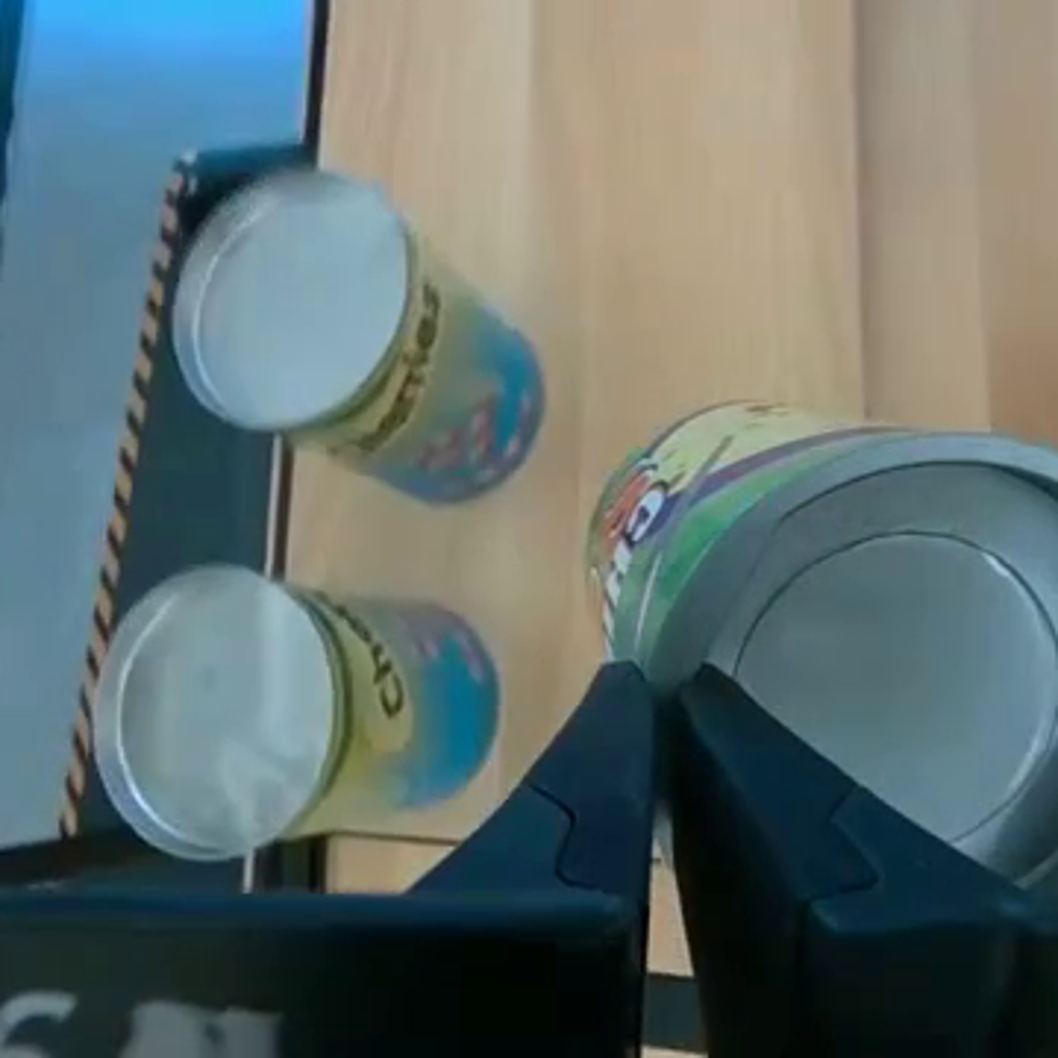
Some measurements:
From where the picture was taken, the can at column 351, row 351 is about 23 centimetres away.
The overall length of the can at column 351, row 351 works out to 11 centimetres.
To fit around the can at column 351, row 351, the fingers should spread 6 centimetres.
